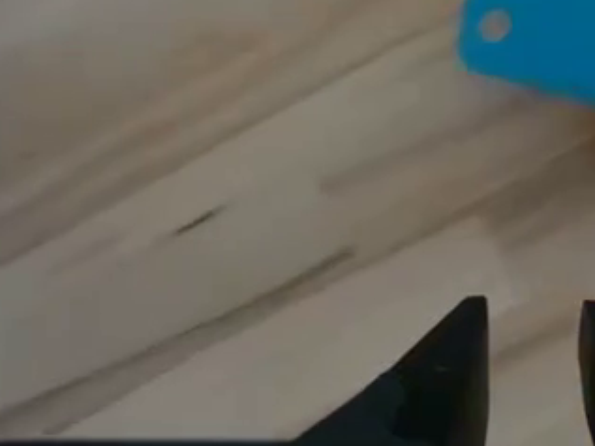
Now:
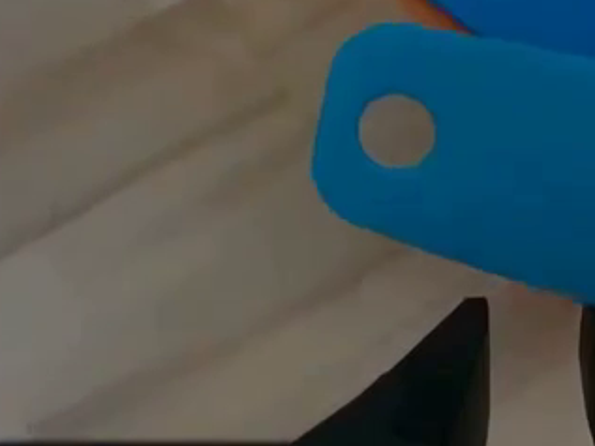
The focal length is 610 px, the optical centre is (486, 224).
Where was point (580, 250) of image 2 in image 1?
[570, 44]
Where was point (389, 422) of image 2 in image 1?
on the gripper
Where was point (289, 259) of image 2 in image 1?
[445, 108]
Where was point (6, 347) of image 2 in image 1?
[304, 139]
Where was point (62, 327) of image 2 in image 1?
[330, 131]
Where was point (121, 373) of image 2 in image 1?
[353, 162]
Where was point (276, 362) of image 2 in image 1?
[433, 168]
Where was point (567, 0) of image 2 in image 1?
out of view
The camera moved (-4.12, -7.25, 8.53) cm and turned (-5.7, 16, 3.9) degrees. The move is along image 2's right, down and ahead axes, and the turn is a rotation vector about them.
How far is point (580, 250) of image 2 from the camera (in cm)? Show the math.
Same point in image 1: (570, 44)
Lens distortion: small
Corrected for the turn = (570, 44) rotated by (5.7, -16, -3.9) degrees = (383, -25)
Disparity in y = -25 - 250 = -275 px
Pixels from centre = -25 - 224 = -249 px
Depth = (focal length × move down - pixels from centre × move ahead) / disparity = (610 × (-7.25) - (-249) × 8.53) / (-275) = (-4422.5 - (-2123.97)) / (-275) = -2298.53 / (-275) = 8.4 cm
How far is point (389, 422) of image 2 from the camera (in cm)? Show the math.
Same point in image 1: it moves with the camera, so can't triangulate
Depth by eye ≈ 6.2 cm
